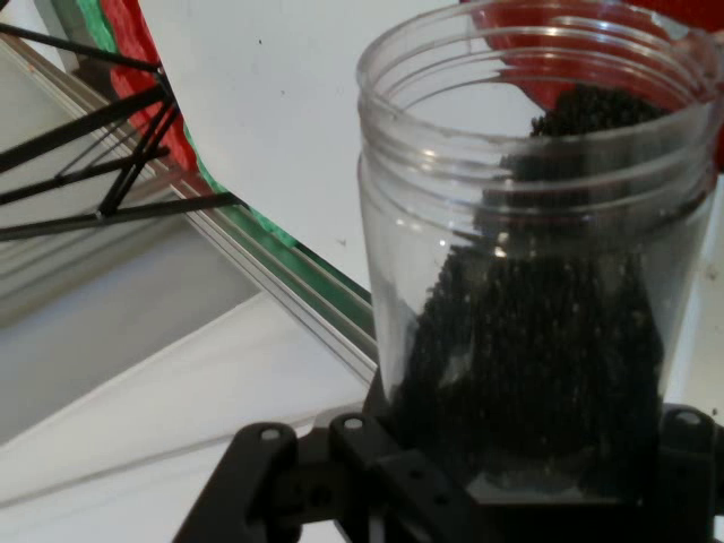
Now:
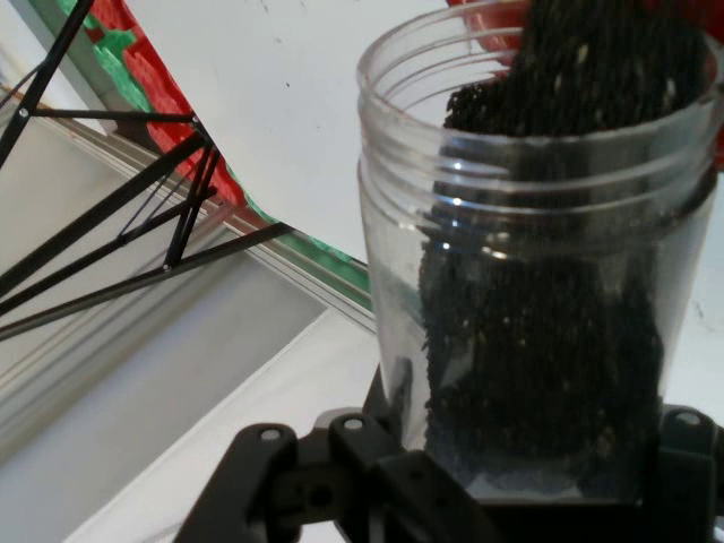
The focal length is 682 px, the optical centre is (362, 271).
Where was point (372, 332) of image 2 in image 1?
[300, 320]
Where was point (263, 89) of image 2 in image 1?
[236, 46]
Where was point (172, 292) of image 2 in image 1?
[101, 246]
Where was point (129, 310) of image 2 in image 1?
[52, 256]
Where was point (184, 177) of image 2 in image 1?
[136, 129]
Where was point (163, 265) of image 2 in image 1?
[96, 212]
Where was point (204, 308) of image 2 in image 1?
[132, 268]
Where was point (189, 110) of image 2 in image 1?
[156, 60]
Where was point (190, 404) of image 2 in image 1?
[97, 363]
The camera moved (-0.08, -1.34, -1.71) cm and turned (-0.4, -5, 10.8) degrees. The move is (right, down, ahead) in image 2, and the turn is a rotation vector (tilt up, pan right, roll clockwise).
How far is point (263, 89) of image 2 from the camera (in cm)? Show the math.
In image 1: (236, 46)
Lens distortion: small
With the camera's turn undone = (236, 46) rotated by (0.4, 5, -10.8) degrees = (257, 66)
Parallax in y = 66 − 89 = -23 px
Pixels from centre = 66 − 271 = -205 px
Depth = (focal length × move down − pixels from centre × move ahead) / parallax = (682 × (-1.34) − (-205) × (-1.71)) / (-23) = (-913.88 − 350.55) / (-23) = -1264.43 / (-23) = 55.0 cm
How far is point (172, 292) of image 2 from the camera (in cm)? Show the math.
In image 1: (101, 246)
Lens distortion: small
With the camera's turn undone = (101, 246) rotated by (0.4, 5, -10.8) degrees = (166, 284)
Parallax in y = 284 − 292 = -8 px, too small to triangulate
Estimated depth ≈ 107.9 cm
